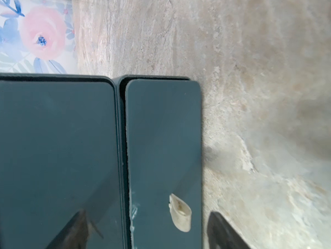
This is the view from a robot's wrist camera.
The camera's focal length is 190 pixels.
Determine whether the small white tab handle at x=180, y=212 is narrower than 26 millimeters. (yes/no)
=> yes
